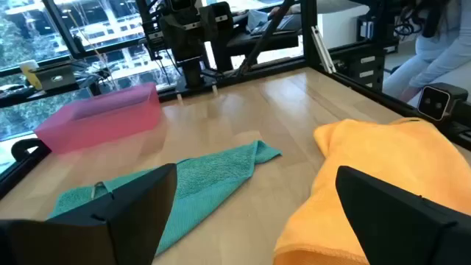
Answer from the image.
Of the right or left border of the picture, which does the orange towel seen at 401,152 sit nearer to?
Right.
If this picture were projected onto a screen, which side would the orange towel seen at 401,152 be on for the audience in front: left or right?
Right.
